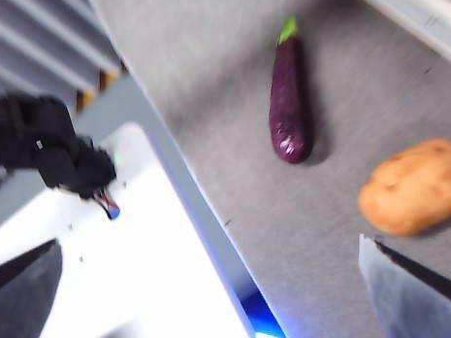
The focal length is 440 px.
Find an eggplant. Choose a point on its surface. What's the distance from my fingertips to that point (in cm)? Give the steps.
Where the fingertips would meet: at (217, 249), depth ≈ 13.4 cm
Eggplant: at (291, 140), depth ≈ 42.1 cm
Ahead = object depth - fingertip depth = 42.1 - 13.4 = 28.7 cm
Right of the fingertips ≈ 7.1 cm
Down from the fingertips ≈ -5.0 cm
Total distance = √(ahead² + right² + down²) = √(28.7² + 7.1² + (-5.0)²) = 30.0 cm
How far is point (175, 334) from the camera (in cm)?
44.4
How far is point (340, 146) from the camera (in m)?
0.432
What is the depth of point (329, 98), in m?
0.457
